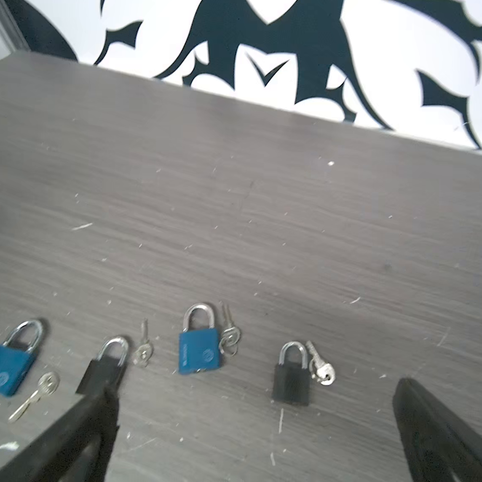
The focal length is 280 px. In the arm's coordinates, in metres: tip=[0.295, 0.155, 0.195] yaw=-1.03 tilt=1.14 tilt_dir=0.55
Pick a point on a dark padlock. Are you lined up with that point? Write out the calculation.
Dark padlock: pixel (292, 377)
Where the gripper would land if it went straight down: (260, 443)
Offset right in the image ≈ 0.030 m
Offset up in the image ≈ 0.045 m
Image right, in the arm's axes = (cos(yaw), sin(yaw)) = (cos(-1.03), sin(-1.03)) = (0.515, -0.857)
Image up, in the arm's axes = (-sin(yaw), cos(yaw)) = (0.857, 0.515)
Move = offset right · image right + offset up · image up = 0.030 · (0.515, -0.857) + 0.045 · (0.857, 0.515) = (0.054, -0.003) m
Goal = tip + move = (0.295, 0.155) + (0.054, -0.003) = (0.349, 0.152) m
Length of the move = √(0.054² + (-0.003)²) = 0.054 m
Lined up (within 0.02 m)? 0.054 ≥ 0.02, so no
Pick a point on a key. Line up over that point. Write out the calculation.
Key: pixel (48, 382)
Where the gripper would land if it went straight down: (260, 443)
Offset right in the image ≈ -0.197 m
Offset up in the image ≈ 0.046 m
Image right, in the arm's axes = (cos(yaw), sin(yaw)) = (cos(-1.03), sin(-1.03)) = (0.515, -0.857)
Image up, in the arm's axes = (-sin(yaw), cos(yaw)) = (0.857, 0.515)
Move = offset right · image right + offset up · image up = -0.197 · (0.515, -0.857) + 0.046 · (0.857, 0.515) = (-0.062, 0.193) m
Goal = tip + move = (0.295, 0.155) + (-0.062, 0.193) = (0.233, 0.348) m
Length of the move = √((-0.062)² + 0.193²) = 0.203 m
Lined up already (within 0.02 m)? 0.203 ≥ 0.02, so no
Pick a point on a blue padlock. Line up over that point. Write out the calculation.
Blue padlock: pixel (3, 370)
Where the gripper would land if it went straight down: (260, 443)
Offset right in the image ≈ -0.232 m
Offset up in the image ≈ 0.053 m
Image right, in the arm's axes = (cos(yaw), sin(yaw)) = (cos(-1.03), sin(-1.03)) = (0.515, -0.857)
Image up, in the arm's axes = (-sin(yaw), cos(yaw)) = (0.857, 0.515)
Move = offset right · image right + offset up · image up = -0.232 · (0.515, -0.857) + 0.053 · (0.857, 0.515) = (-0.074, 0.226) m
Goal = tip + move = (0.295, 0.155) + (-0.074, 0.226) = (0.221, 0.381) m
Length of the move = √((-0.074)² + 0.226²) = 0.238 m
Lined up already (within 0.02 m)? 0.238 ≥ 0.02, so no
